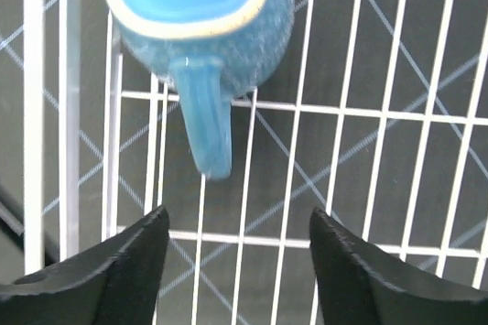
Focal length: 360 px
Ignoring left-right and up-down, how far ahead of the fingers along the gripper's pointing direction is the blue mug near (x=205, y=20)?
1.7 cm

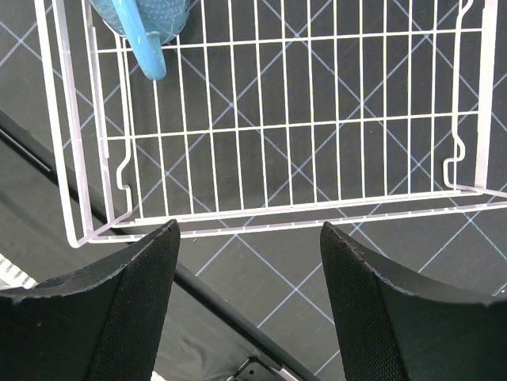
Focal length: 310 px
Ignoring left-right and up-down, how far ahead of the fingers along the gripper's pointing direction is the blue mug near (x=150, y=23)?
18.5 cm

